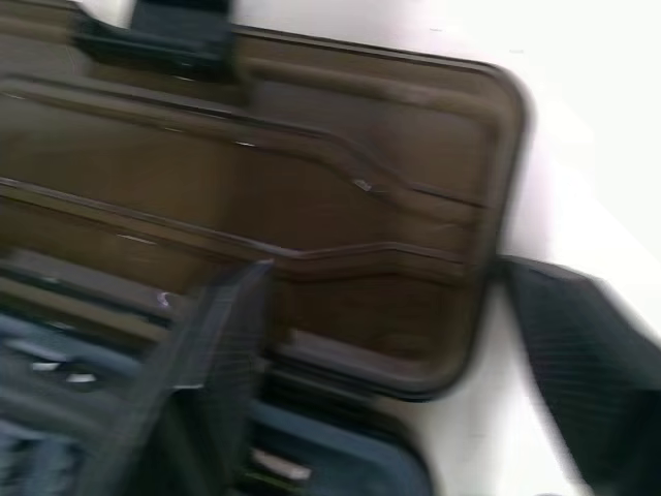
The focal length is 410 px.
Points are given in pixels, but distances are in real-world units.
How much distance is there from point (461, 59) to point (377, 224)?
0.171 feet

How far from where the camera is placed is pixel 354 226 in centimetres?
10.5

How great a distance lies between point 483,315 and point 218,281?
6.2 cm

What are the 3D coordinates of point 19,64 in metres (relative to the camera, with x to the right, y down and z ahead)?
(-0.096, -0.057, 0.126)

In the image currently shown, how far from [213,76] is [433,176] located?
0.224 ft

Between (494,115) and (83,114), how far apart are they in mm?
119

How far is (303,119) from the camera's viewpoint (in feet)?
0.365

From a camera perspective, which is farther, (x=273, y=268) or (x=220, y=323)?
(x=273, y=268)

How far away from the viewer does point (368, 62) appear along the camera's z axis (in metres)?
0.114

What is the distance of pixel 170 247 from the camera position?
0.112 metres

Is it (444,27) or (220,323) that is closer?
(220,323)

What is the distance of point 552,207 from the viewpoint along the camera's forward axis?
105 millimetres

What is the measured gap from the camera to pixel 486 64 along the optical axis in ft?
0.357

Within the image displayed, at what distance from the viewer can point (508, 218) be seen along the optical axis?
0.106 meters

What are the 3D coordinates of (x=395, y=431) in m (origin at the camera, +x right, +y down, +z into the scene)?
(0.016, 0.043, 0.094)

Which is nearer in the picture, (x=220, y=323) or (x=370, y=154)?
(x=220, y=323)

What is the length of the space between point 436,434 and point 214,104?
0.108m

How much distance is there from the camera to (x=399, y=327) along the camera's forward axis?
10.0cm

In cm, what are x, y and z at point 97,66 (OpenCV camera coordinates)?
(-6.9, -5.5, 12.3)

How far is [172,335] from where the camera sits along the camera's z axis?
2.60 inches

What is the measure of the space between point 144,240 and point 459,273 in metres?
0.085
